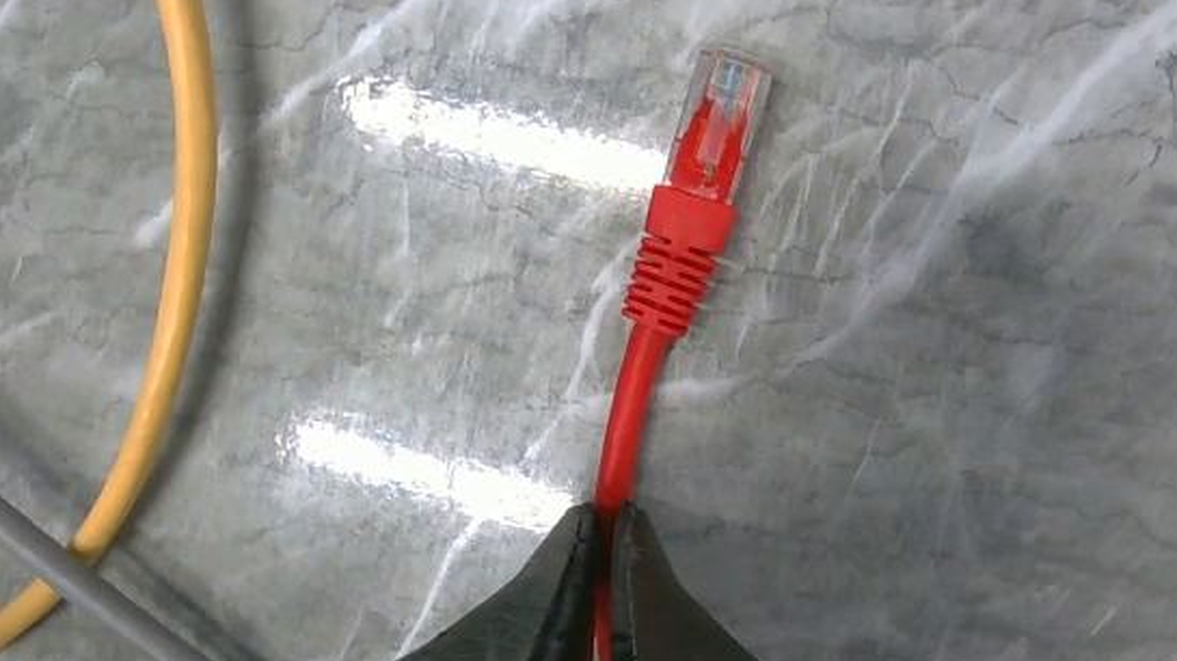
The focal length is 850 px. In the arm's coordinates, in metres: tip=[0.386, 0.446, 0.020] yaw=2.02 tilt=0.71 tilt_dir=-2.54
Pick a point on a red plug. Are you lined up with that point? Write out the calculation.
Red plug: pixel (690, 223)
Where the gripper would land, going straight down: (608, 525)
Gap right in the image ≈ 0.015 m
Gap up in the image ≈ 0.052 m
Image right, in the arm's axes = (cos(yaw), sin(yaw)) = (cos(2.02), sin(2.02)) = (-0.434, 0.901)
Image up, in the arm's axes = (-sin(yaw), cos(yaw)) = (-0.901, -0.434)
Move = gap right * image right + gap up * image up = 0.015 * (-0.434, 0.901) + 0.052 * (-0.901, -0.434) = (-0.053, -0.009) m
New position = tip + move = (0.386, 0.446) + (-0.053, -0.009) = (0.333, 0.437) m
Length of the move = sqrt((-0.053)^2 + (-0.009)^2) = 0.054 m
Lined up (within 0.02 m)? 0.054 >= 0.02, so no
